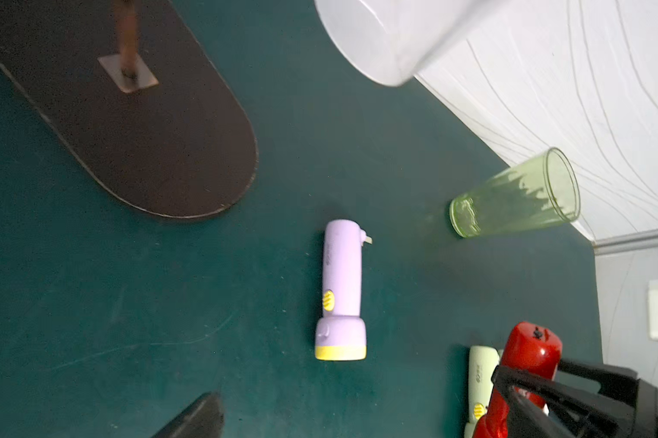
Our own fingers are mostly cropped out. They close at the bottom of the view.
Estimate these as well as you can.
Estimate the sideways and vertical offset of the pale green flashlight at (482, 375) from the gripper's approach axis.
right: 0.147 m, then down: 0.207 m
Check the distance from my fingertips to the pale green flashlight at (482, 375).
approx 0.319 m
